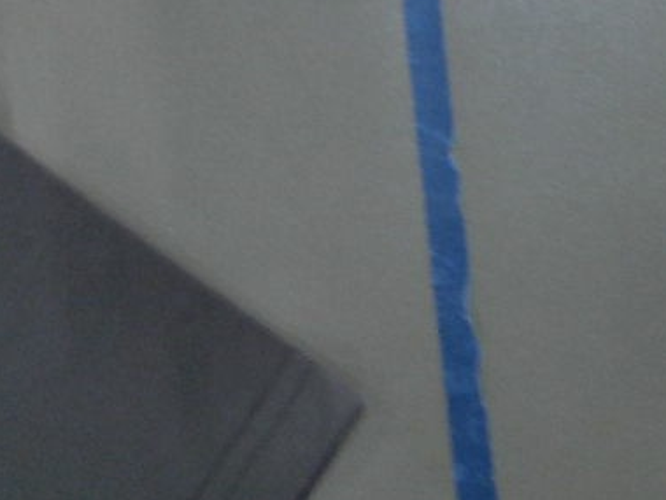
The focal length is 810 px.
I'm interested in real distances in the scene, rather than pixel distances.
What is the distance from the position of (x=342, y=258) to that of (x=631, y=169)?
3.09 inches

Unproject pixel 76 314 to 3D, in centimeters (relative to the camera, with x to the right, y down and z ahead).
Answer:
(-7.2, 1.8, 23.2)

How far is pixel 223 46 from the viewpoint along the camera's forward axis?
0.227 metres

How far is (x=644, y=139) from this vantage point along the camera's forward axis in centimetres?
20.4

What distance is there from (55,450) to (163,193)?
3.02 inches

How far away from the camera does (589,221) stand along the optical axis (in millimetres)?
206

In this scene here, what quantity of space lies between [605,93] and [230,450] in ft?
0.447

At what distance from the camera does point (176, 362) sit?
0.225m

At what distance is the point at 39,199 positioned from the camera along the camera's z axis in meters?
0.236

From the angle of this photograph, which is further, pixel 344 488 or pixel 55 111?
pixel 55 111

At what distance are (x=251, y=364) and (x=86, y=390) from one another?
48 millimetres

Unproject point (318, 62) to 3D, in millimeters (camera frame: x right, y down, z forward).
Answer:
(-4, -52, 222)

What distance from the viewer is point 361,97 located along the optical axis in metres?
0.219

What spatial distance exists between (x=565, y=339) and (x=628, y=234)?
1.23 inches

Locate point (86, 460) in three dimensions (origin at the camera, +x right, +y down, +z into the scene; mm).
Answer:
(-67, 57, 229)

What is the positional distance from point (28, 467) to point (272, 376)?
0.074 meters

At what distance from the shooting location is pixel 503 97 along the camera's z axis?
8.32 inches

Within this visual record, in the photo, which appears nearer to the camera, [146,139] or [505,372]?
[505,372]

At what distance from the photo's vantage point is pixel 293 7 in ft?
0.734

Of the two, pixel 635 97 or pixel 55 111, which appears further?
pixel 55 111

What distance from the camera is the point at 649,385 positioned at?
20.2cm
